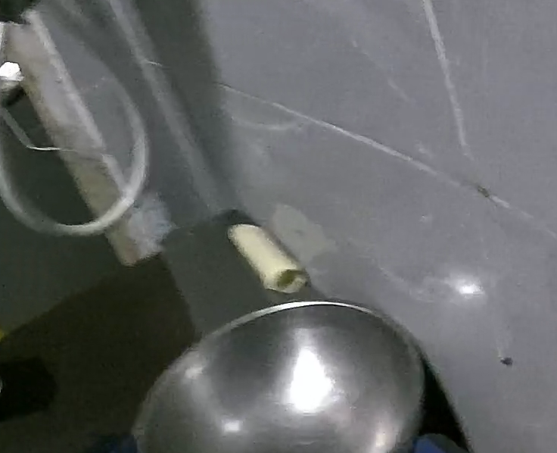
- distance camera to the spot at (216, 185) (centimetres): 56.4
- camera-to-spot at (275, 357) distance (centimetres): 25.2
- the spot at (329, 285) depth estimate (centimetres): 30.5
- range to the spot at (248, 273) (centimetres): 39.5
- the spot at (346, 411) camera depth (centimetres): 22.4
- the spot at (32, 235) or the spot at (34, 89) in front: spot at (34, 89)
